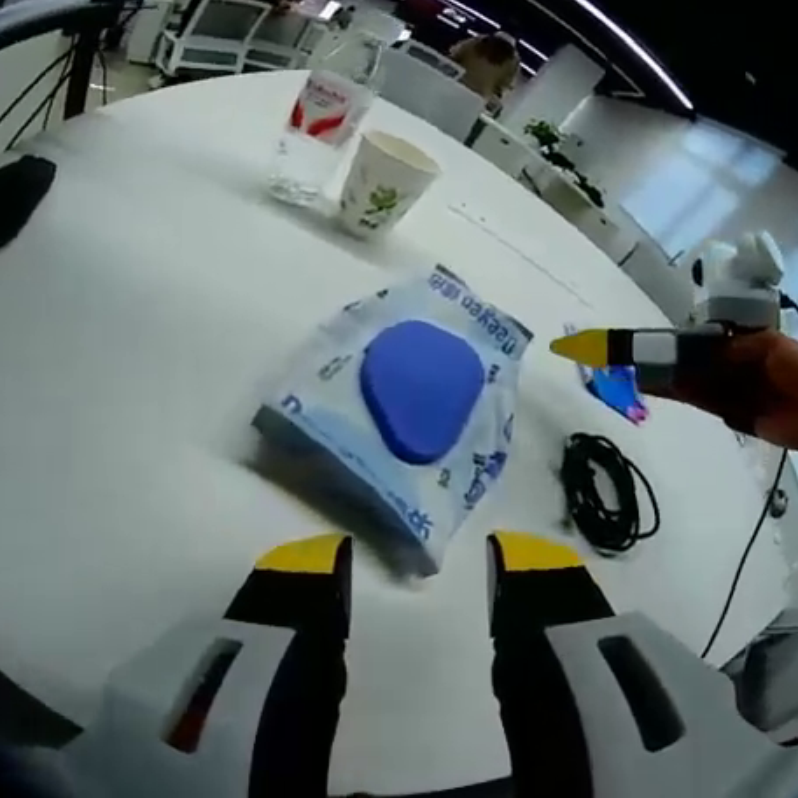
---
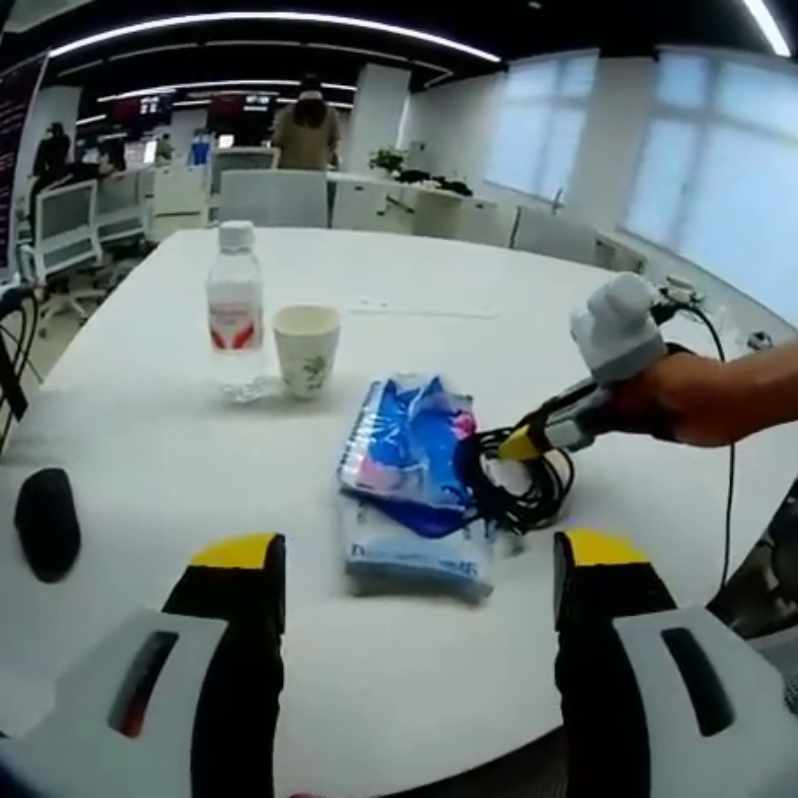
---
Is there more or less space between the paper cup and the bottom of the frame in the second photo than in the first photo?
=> less
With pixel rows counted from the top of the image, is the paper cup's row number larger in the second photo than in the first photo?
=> yes
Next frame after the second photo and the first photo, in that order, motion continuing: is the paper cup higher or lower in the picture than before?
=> higher
